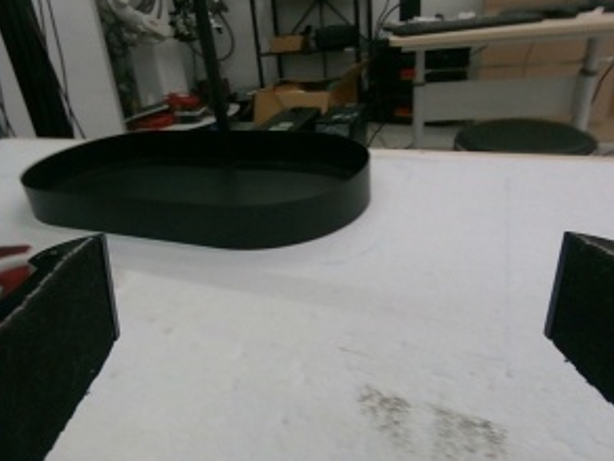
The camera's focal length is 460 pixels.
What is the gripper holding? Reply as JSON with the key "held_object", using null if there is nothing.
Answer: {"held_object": null}
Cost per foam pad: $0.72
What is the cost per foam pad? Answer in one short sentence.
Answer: Each foam pad costs $0.72.
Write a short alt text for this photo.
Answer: Black oval tray on a white tabletop
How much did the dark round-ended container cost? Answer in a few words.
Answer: Can't tell from the photo
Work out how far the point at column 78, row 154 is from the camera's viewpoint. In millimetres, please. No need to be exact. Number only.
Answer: 434
